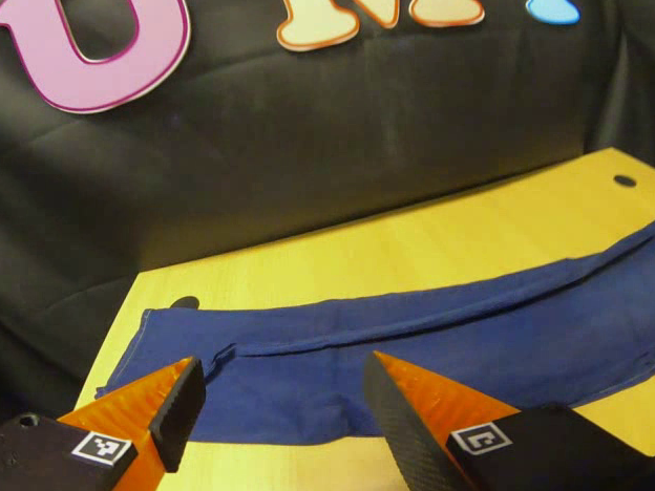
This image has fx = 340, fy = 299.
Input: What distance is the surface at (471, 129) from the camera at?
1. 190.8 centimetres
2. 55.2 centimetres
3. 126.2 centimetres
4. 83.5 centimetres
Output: 2
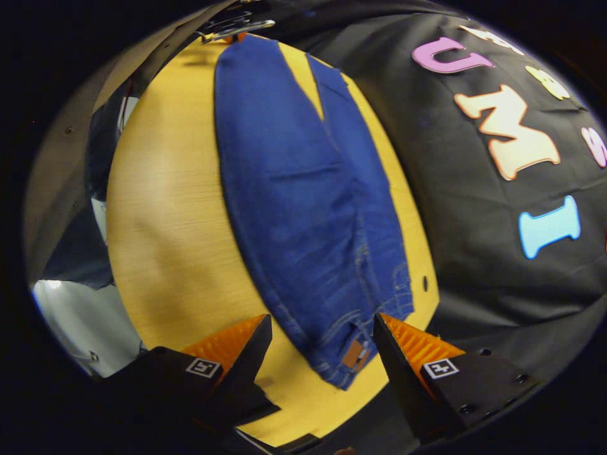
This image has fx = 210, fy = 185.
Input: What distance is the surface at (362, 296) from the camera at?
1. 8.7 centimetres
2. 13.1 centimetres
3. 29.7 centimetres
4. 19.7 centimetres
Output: 3
